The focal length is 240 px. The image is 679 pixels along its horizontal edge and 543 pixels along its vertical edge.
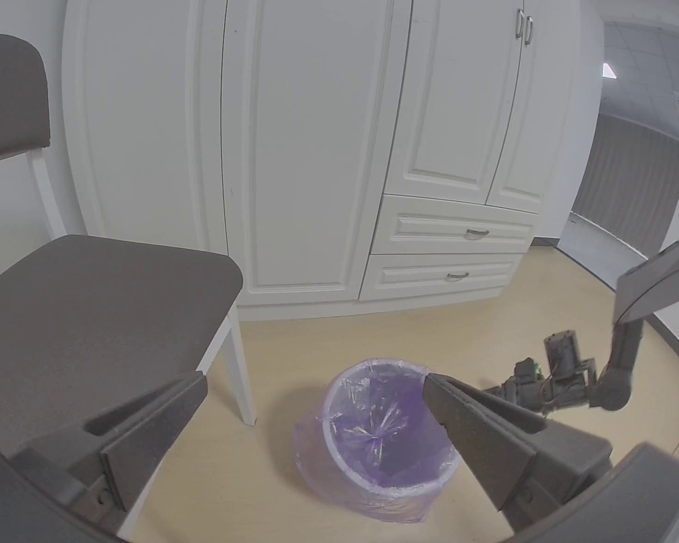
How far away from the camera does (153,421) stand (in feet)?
0.177

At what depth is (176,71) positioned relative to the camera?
32.0 centimetres

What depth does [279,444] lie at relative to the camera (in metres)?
0.463

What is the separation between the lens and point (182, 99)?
0.357 meters

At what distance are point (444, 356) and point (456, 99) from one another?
0.768 meters

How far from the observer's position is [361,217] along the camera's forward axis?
63.9cm

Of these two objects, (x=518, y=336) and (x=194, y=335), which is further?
(x=518, y=336)

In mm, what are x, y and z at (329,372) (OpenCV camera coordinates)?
(-26, 287, 658)

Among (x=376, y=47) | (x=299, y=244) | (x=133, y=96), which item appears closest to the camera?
(x=133, y=96)

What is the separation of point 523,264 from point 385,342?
139.4 centimetres

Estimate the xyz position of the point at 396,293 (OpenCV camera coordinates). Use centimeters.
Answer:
(20.4, 8.0, 85.3)

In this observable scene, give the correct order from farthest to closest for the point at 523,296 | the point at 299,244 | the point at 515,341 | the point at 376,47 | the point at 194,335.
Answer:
the point at 523,296, the point at 515,341, the point at 299,244, the point at 376,47, the point at 194,335

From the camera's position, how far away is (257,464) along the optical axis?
41.4 centimetres

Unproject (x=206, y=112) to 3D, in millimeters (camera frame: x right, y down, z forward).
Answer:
(-270, -329, 390)

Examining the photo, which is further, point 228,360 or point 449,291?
point 449,291

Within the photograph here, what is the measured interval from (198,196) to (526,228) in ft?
3.844

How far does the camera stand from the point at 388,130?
52.1cm

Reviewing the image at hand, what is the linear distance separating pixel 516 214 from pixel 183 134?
108.8cm

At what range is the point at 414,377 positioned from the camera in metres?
0.415

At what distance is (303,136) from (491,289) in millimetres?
1036

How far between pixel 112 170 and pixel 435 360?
1.046 meters

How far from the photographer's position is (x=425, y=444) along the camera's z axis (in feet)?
1.180

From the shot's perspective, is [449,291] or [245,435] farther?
[449,291]
